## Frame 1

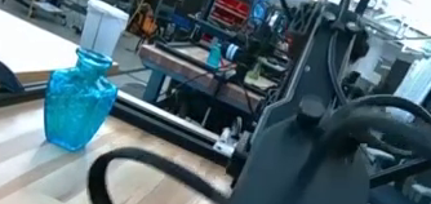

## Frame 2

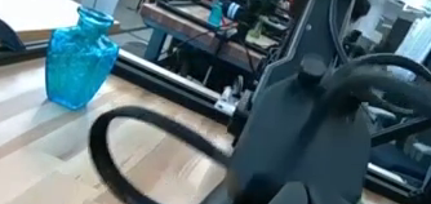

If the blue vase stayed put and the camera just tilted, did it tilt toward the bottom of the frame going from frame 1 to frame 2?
yes
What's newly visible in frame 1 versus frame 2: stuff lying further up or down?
up
